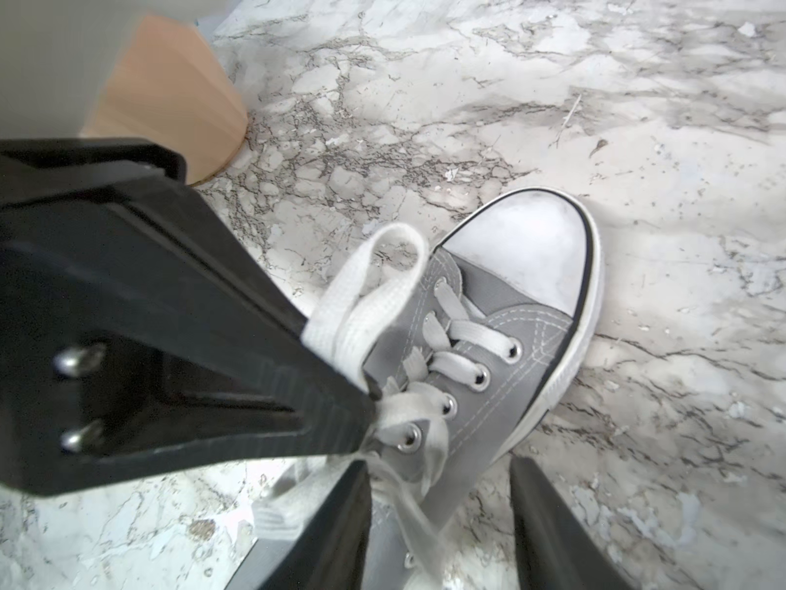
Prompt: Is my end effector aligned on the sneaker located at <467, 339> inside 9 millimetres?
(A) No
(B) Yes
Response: (A) No

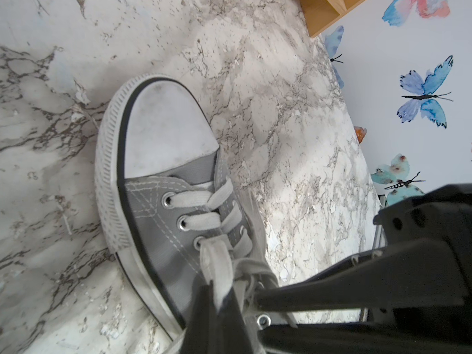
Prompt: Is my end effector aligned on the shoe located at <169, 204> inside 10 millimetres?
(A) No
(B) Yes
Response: (A) No

